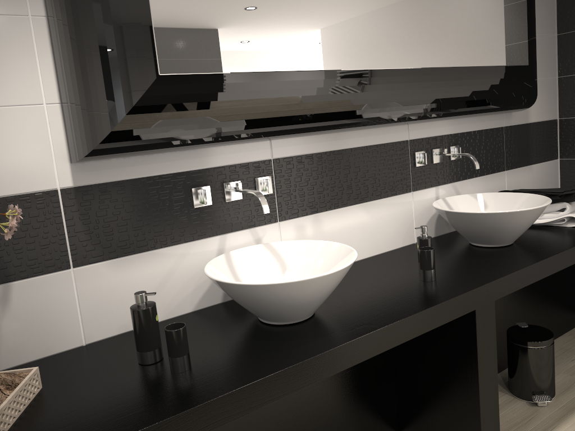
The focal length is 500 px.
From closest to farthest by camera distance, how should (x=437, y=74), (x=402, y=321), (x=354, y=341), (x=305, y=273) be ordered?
(x=354, y=341), (x=402, y=321), (x=305, y=273), (x=437, y=74)

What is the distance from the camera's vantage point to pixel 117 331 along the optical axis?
1.82 meters

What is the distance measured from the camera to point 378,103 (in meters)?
2.16

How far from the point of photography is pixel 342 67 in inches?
78.6

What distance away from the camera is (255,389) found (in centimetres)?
138

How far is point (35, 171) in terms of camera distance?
1.63 m

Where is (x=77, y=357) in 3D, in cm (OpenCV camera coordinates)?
(-70, 53, 166)

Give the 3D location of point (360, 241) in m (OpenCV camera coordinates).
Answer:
(0.36, 0.21, 2.46)

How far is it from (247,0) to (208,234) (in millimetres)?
895

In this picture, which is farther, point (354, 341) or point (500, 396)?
point (500, 396)

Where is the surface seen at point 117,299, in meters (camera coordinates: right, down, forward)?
(-0.62, 0.37, 1.81)

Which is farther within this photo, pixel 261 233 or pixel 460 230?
pixel 460 230

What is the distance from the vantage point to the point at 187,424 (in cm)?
127

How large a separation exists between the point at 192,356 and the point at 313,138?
1114 millimetres

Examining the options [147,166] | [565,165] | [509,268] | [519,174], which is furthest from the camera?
[565,165]

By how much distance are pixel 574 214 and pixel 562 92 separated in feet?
3.58

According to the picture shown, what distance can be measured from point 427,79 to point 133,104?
1.37 meters

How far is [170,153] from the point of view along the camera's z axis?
1.89 m

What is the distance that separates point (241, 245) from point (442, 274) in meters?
0.87

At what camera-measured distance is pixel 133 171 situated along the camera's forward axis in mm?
1811

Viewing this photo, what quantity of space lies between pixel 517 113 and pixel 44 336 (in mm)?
2893

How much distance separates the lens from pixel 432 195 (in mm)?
2746
